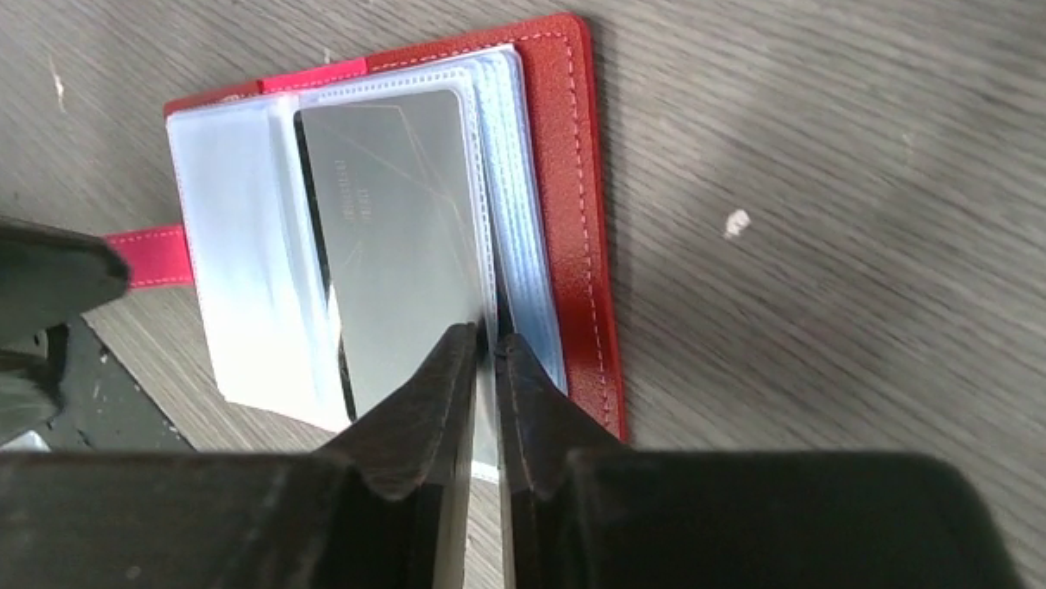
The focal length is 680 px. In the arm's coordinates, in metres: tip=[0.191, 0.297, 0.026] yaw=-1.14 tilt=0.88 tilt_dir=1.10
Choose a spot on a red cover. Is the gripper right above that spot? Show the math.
Red cover: pixel (553, 44)
Where the gripper would land: (486, 344)
Error right in the picture ~ 0.013 m
Error up in the picture ~ 0.064 m
Picture right, in the arm's axes = (cos(yaw), sin(yaw)) = (cos(-1.14), sin(-1.14)) = (0.418, -0.909)
Picture up, in the arm's axes = (-sin(yaw), cos(yaw)) = (0.909, 0.418)
Move = error right * picture right + error up * picture up = 0.013 * (0.418, -0.909) + 0.064 * (0.909, 0.418) = (0.064, 0.015) m
Goal = tip + move = (0.191, 0.297) + (0.064, 0.015) = (0.255, 0.312) m
Length of the move = sqrt(0.064**2 + 0.015**2) = 0.066 m
Lined up (within 0.02 m)? 0.066 >= 0.02, so no
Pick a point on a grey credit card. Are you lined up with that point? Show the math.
Grey credit card: pixel (387, 164)
Where the gripper would land: (486, 344)
Error right in the picture ~ -0.028 m
Error up in the picture ~ 0.038 m
Picture right, in the arm's axes = (cos(yaw), sin(yaw)) = (cos(-1.14), sin(-1.14)) = (0.418, -0.909)
Picture up, in the arm's axes = (-sin(yaw), cos(yaw)) = (0.909, 0.418)
Move = error right * picture right + error up * picture up = -0.028 * (0.418, -0.909) + 0.038 * (0.909, 0.418) = (0.023, 0.041) m
Goal = tip + move = (0.191, 0.297) + (0.023, 0.041) = (0.214, 0.338) m
Length of the move = sqrt(0.023**2 + 0.041**2) = 0.047 m
Lined up (within 0.02 m)? 0.047 >= 0.02, so no
